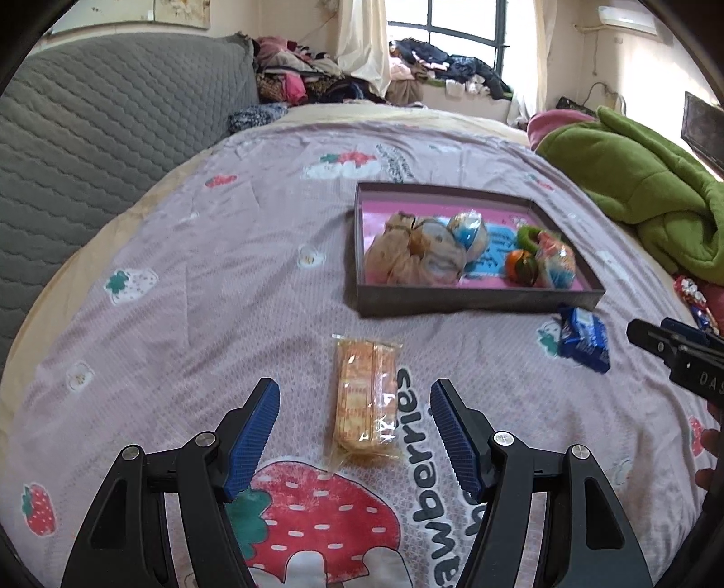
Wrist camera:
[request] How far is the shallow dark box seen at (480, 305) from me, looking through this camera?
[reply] Approx. 245 mm.
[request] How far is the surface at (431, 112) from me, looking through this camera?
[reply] Approx. 1150 mm.
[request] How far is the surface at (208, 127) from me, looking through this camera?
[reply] Approx. 784 mm.
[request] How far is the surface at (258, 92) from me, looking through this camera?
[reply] Approx. 1189 mm.
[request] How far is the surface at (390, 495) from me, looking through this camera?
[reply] Approx. 144 mm.
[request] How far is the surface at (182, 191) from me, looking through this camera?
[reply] Approx. 440 mm.
